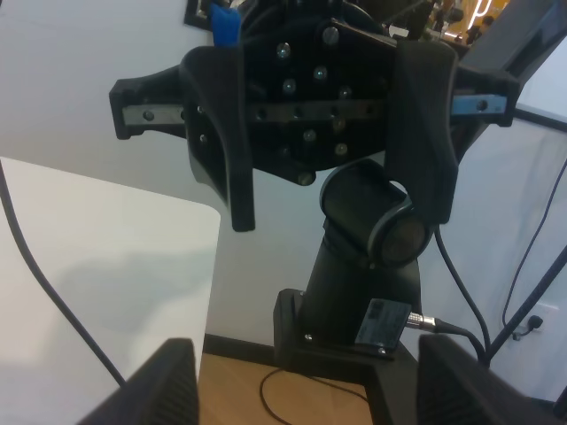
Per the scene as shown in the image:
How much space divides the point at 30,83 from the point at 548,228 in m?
1.411

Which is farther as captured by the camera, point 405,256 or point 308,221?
point 308,221

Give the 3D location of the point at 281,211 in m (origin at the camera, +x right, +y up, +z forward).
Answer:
(-0.004, -0.002, 1.458)

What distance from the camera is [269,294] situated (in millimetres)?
1600

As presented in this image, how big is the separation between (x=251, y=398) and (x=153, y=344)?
115.4 cm

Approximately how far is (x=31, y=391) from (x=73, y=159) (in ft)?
3.451

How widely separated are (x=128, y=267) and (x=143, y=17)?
32.17 inches

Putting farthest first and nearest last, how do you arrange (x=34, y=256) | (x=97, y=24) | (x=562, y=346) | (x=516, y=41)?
1. (x=562, y=346)
2. (x=97, y=24)
3. (x=34, y=256)
4. (x=516, y=41)

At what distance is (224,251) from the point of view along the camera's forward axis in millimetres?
1525

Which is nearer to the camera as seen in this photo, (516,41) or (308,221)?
(516,41)

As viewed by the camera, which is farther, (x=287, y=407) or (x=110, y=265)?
(x=287, y=407)

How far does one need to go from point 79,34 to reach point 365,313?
3.488 ft

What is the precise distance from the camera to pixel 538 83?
4.416 feet

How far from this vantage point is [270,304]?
162.0cm

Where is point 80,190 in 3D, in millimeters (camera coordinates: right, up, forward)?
(-275, 27, 736)

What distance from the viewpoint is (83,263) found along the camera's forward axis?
0.598 metres

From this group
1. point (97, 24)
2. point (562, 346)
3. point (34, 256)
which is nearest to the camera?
point (34, 256)

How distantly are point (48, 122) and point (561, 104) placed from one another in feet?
4.204

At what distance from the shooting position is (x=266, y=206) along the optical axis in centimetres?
145.1

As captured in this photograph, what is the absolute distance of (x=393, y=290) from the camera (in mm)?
474

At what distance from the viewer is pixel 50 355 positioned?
470 mm

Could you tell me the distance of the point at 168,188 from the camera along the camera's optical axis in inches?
55.99

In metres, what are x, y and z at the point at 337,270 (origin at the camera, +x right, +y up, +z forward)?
(0.048, -0.053, 0.475)
